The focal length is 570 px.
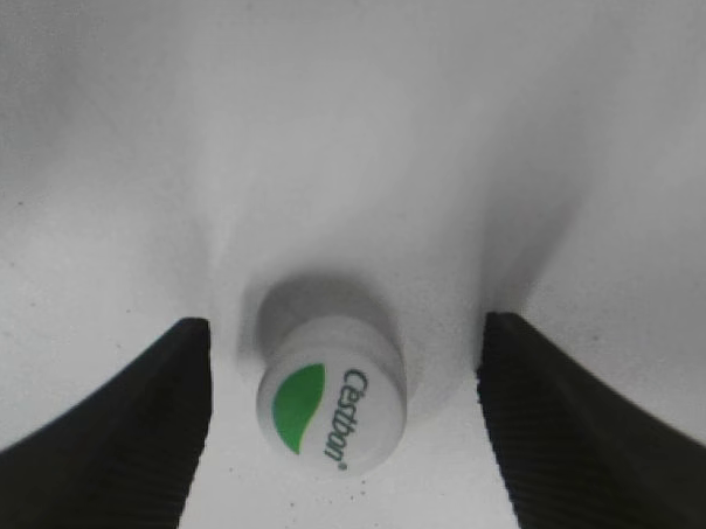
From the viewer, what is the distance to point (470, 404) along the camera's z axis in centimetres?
12.4

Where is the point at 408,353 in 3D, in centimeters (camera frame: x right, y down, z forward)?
(1.2, 1.9, 12.2)

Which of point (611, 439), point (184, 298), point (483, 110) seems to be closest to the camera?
point (611, 439)

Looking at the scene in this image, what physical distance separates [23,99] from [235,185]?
0.046 meters

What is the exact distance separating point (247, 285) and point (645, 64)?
0.281 feet

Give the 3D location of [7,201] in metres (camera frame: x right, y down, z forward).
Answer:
(-0.073, -0.013, 0.123)

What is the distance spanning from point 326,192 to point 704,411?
8.8 centimetres

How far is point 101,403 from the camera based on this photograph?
0.086 metres

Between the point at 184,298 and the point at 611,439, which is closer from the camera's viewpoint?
the point at 611,439

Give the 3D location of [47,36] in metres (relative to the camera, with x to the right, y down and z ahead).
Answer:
(-0.059, -0.044, 0.109)

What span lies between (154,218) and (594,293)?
9.0 centimetres

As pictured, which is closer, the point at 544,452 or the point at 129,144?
the point at 544,452

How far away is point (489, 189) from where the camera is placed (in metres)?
0.108

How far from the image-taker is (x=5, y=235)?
0.126 m

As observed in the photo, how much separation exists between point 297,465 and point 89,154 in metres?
0.076

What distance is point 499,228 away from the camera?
0.110 meters

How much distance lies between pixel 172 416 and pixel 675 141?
9.9cm

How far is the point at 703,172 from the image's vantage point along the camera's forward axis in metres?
0.102

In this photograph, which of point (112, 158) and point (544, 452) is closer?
point (544, 452)

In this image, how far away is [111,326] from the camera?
0.130 m

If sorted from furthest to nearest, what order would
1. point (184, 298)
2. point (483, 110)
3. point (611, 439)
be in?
point (184, 298) → point (483, 110) → point (611, 439)

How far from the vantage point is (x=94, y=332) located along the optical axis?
0.430 feet

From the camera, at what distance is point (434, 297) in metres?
0.117
